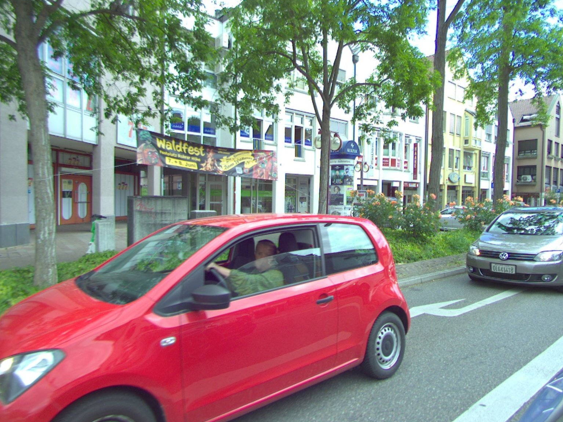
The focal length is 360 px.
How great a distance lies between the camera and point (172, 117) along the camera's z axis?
7467 millimetres

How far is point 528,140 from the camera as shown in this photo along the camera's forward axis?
161 feet

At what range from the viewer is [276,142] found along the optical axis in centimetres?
2186

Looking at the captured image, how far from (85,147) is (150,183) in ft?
11.1

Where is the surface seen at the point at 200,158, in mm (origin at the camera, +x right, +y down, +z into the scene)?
(-1511, -935, 6732)

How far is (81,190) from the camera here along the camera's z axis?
55.3ft

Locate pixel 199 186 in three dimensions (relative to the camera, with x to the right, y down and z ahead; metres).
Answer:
(-6.10, -1.79, 26.84)

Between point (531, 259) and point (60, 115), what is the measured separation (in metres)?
13.3

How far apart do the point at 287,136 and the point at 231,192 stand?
838 centimetres

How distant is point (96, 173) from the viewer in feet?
44.4

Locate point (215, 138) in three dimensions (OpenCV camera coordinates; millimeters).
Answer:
(-3761, -3981, 20482)

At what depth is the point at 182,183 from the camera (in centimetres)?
2443

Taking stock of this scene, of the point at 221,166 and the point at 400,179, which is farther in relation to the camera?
the point at 400,179

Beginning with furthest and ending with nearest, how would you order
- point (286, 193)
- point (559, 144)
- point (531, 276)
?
1. point (559, 144)
2. point (286, 193)
3. point (531, 276)

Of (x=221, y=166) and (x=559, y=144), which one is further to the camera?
(x=559, y=144)

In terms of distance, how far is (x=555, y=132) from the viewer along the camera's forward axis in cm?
4887

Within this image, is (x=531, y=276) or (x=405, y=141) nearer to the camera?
(x=531, y=276)

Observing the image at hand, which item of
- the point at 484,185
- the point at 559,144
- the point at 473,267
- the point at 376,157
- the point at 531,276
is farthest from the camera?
the point at 559,144

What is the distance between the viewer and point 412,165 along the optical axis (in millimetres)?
31780

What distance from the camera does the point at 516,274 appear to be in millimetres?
6885

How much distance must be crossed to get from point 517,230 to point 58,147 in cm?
1601

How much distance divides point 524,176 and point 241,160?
176 feet

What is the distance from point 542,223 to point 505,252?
124 inches
